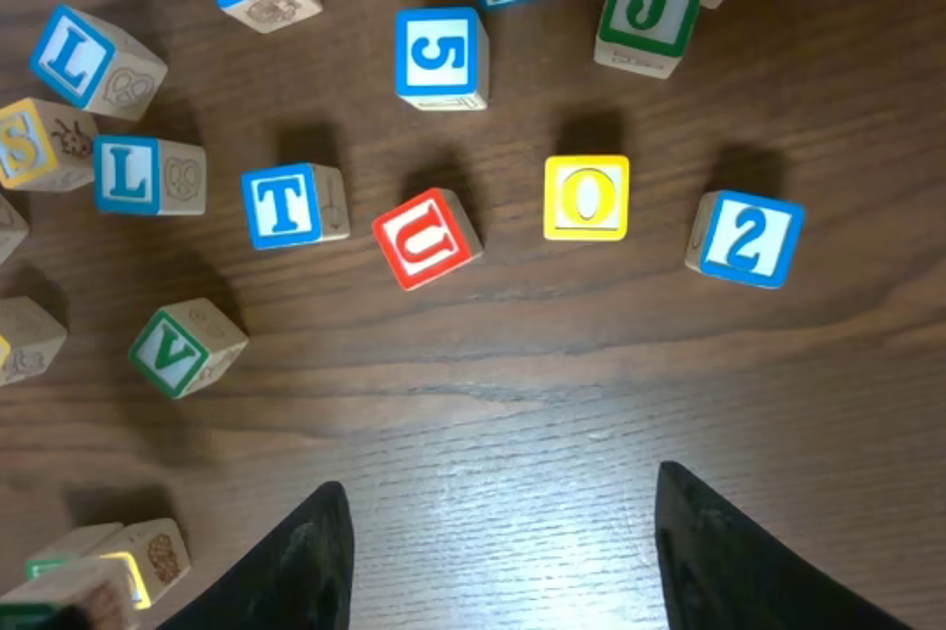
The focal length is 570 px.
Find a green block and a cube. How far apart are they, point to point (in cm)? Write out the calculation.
Green block: pixel (661, 37), depth ≈ 19.1 cm
Cube: pixel (747, 224), depth ≈ 19.7 cm
Difference across the image ≈ 7.0 cm
Depth difference = 19.7 - 19.1 = 0.6 cm
Total distance = sqrt(difference across the image^2 + depth difference^2) = sqrt(7.0^2 + 0.6^2) = 7.0 cm
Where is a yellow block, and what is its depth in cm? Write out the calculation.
Location: (587, 177)
Opposite edges: (587, 156), (587, 240)
Size in pixels = 240 - 156 = 84 px
Actual size ≈ 3.0 cm
Distance = focal length * actual size / size in pixels = 570 * 3.0 / 84 = 20.4 cm
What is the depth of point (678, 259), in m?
0.232
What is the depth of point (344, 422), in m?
0.266
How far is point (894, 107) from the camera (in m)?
0.211
